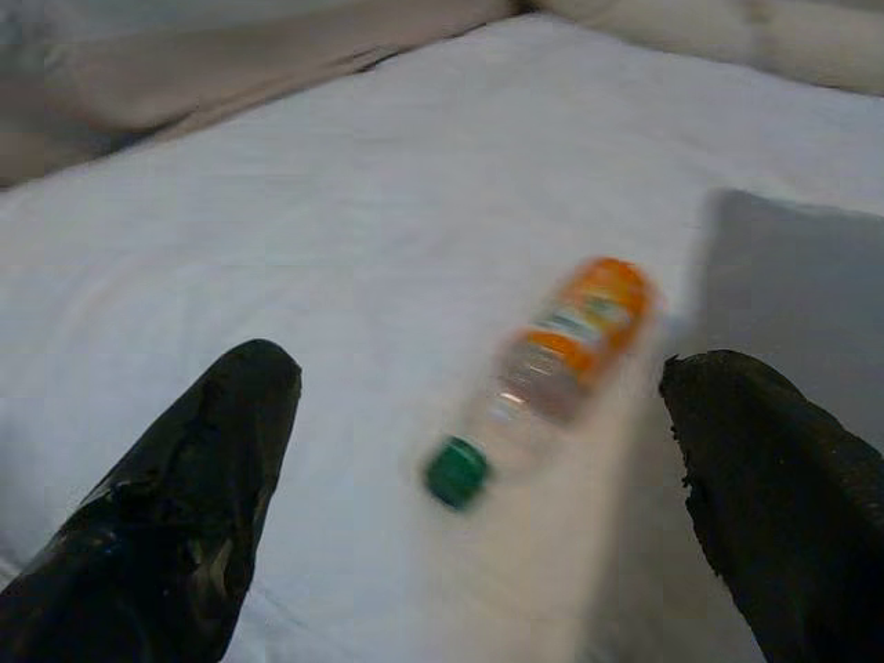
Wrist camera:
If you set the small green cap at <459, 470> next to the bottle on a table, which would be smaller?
The small green cap
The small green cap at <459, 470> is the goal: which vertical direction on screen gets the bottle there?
Down
